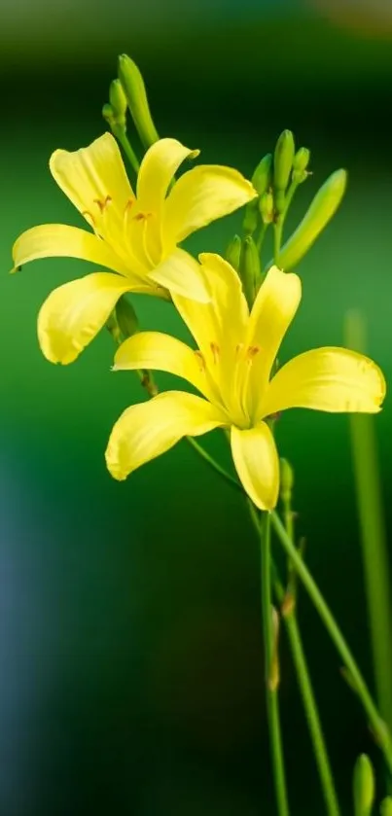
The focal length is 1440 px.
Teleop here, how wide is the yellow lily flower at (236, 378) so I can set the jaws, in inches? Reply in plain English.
Width-wise, the yellow lily flower at (236, 378) comes in at 3.4 inches.

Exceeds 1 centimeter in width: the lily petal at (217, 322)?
Yes.

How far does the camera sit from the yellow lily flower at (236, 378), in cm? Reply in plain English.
Seen from the camera, the yellow lily flower at (236, 378) lies at a depth of 48.2 centimeters.

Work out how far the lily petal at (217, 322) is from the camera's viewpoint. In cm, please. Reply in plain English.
Seen from the camera, the lily petal at (217, 322) lies at a depth of 48.5 centimeters.

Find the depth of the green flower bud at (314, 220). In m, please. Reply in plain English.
The green flower bud at (314, 220) sits 0.519 meters from the camera.

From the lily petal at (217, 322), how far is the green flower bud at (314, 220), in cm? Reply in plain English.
The distance of the lily petal at (217, 322) from the green flower bud at (314, 220) is about 6.3 centimeters.

